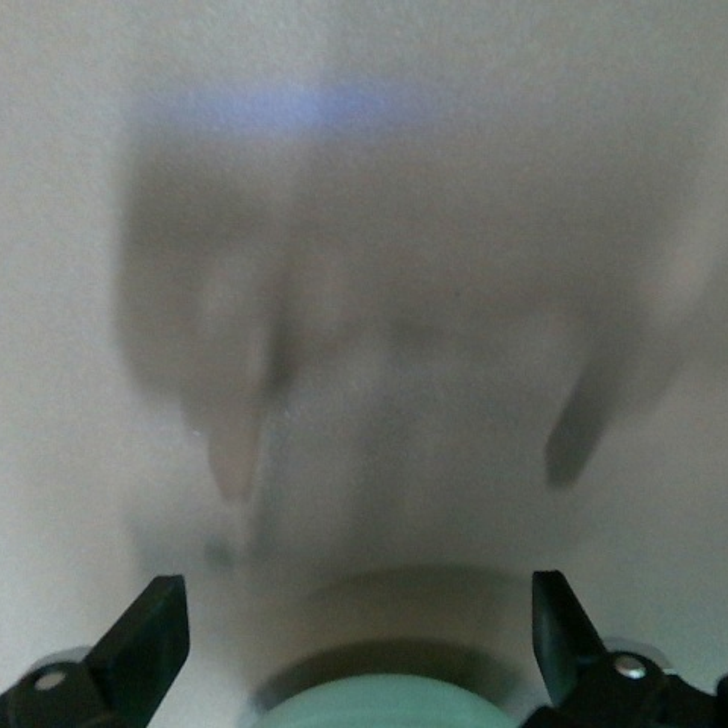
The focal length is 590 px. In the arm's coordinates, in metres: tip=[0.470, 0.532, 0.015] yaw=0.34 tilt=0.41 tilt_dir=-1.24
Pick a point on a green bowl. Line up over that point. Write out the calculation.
Green bowl: at (384, 706)
Going straight down, the gripper lands at: (365, 536)
Gap right in the image ≈ 0.005 m
Gap up in the image ≈ -0.048 m
Image right, in the arm's axes = (cos(yaw), sin(yaw)) = (cos(0.34), sin(0.34)) = (0.943, 0.333)
Image up, in the arm's axes = (-sin(yaw), cos(yaw)) = (-0.333, 0.943)
Move = gap right · image right + gap up · image up = 0.005 · (0.943, 0.333) + (-0.048) · (-0.333, 0.943) = (0.021, -0.044) m
Goal = tip + move = (0.470, 0.532) + (0.021, -0.044) = (0.491, 0.488) m
Distance to move = √(0.021² + (-0.044)²) = 0.049 m
Lined up to begin with (within 0.02 m)? 0.049 ≥ 0.02, so no
